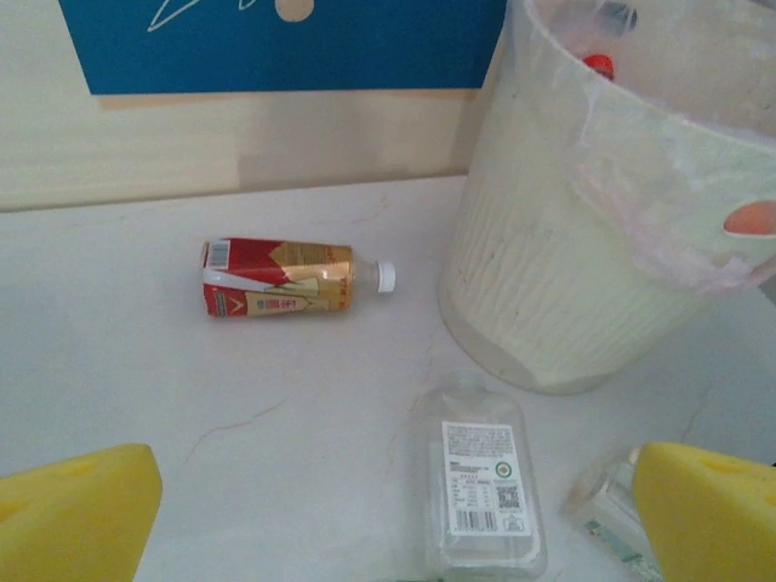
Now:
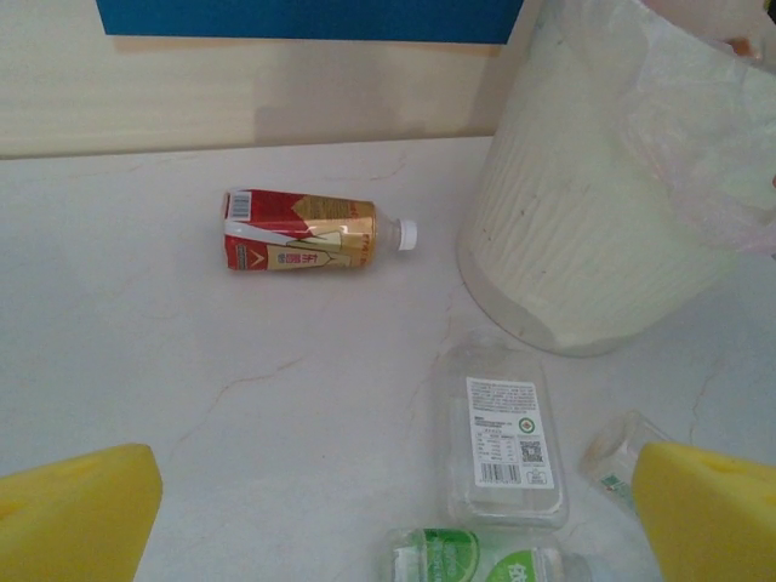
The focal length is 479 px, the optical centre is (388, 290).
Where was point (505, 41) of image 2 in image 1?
[479, 86]
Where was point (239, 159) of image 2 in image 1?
[223, 205]
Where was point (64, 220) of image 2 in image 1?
[49, 270]
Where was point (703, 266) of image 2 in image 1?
[671, 306]
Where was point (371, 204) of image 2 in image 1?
[348, 248]
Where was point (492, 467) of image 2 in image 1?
[468, 514]
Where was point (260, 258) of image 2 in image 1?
[239, 305]
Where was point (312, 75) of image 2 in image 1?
[292, 124]
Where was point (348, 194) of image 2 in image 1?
[330, 237]
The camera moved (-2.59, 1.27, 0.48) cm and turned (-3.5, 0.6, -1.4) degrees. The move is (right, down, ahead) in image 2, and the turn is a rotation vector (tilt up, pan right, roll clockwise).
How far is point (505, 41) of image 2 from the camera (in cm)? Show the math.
Match in image 1: (479, 86)
Lens distortion: small
With the camera's turn undone = (479, 86) rotated by (3.5, -0.6, 1.4) degrees = (482, 53)
Parallax in x = 482 − 505 = -23 px
Pixels from centre = 482 − 388 = 94 px
Depth = (focal length × move right − pixels from centre × move ahead) / parallax = (479 × (-2.59) − 94 × 0.48) / (-23) = (-1240.61 − 45.12) / (-23) = -1285.73 / (-23) = 55.9 cm
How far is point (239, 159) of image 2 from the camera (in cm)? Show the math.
Match in image 1: (223, 205)
Lens distortion: small
With the camera's turn undone = (223, 205) rotated by (3.5, -0.6, 1.4) degrees = (218, 170)
Parallax in x = 218 − 239 = -21 px
Pixels from centre = 218 − 388 = -170 px
Depth = (focal length × move right − pixels from centre × move ahead) / parallax = (479 × (-2.59) − (-170) × 0.48) / (-21) = (-1240.61 − (-81.6)) / (-21) = -1159.01 / (-21) = 55.2 cm
